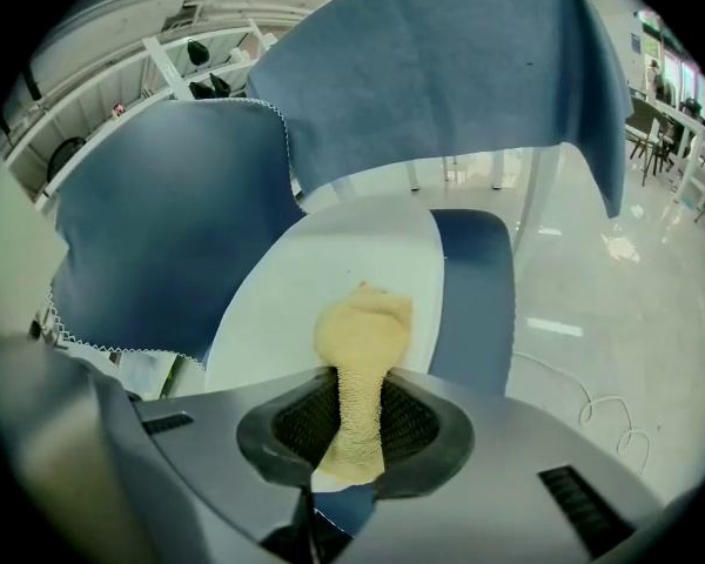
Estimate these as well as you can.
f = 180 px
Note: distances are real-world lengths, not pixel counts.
If I drew a straight line from the point at (457, 362) to the point at (443, 371), how long would it be?

1.4cm

The point at (387, 220) is how far from the point at (519, 237)?
Options: 64.6cm | 179.5cm | 107.7cm | 38.8cm

38.8cm

What's the depth of the point at (443, 371) in this frame?
Options: 46.1cm | 5.9cm | 23.3cm | 11.8cm

11.8cm

Which is more close to camera, the point at (457, 255) or the point at (387, 220)?
Options: the point at (457, 255) | the point at (387, 220)

the point at (457, 255)

Please estimate how far the point at (457, 255) lies from the point at (269, 159).
Options: 16.3cm | 35.5cm

35.5cm

which one is more distant the point at (269, 159) or the point at (293, 316)
Options: the point at (269, 159) | the point at (293, 316)

the point at (269, 159)

